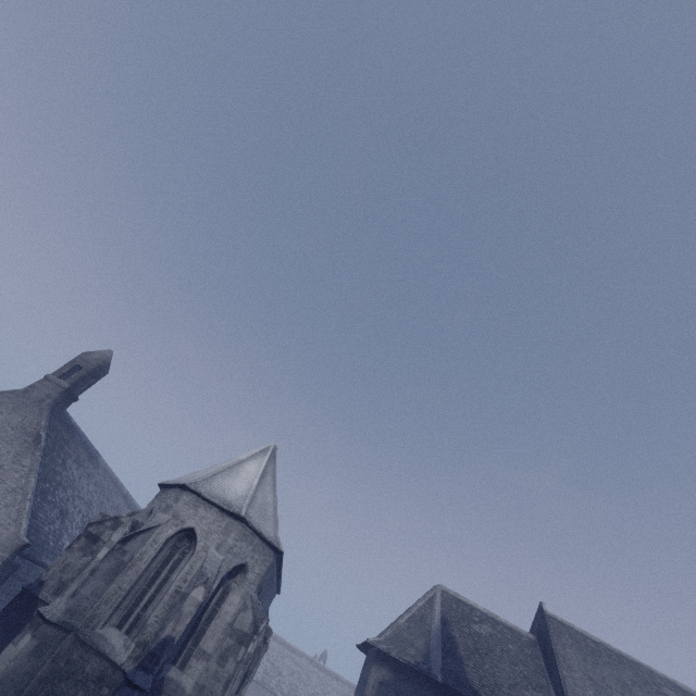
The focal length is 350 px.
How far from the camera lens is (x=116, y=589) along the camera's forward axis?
12188 mm

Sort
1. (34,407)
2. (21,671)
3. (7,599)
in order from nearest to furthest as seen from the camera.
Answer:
(21,671)
(7,599)
(34,407)

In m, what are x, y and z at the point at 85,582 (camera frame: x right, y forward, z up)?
(-8.74, 11.58, -7.80)

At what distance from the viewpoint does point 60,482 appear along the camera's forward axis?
20.0m

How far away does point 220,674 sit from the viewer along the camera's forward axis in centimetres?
1242

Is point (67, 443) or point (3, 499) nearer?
point (3, 499)

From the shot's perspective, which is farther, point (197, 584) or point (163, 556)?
point (163, 556)

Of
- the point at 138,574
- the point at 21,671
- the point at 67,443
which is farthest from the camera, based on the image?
the point at 67,443

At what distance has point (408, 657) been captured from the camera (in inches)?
652

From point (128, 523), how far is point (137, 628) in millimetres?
3352

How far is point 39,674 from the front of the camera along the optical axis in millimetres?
10492

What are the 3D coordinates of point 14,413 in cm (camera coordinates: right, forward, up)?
(-1848, 1930, -365)

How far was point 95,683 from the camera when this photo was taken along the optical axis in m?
10.7

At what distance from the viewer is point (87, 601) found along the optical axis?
38.2 feet

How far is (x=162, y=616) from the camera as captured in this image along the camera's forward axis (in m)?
12.1

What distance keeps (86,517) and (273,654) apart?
52.2 meters

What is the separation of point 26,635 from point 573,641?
25.5 metres

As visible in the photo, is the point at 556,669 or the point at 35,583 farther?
the point at 556,669

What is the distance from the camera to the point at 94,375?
22.4m

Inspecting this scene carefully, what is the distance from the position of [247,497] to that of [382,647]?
10.3m

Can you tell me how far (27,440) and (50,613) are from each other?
11233mm

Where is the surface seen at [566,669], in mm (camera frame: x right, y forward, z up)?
(11200, 17875, -16506)

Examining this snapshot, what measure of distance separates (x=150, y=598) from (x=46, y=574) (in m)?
4.46
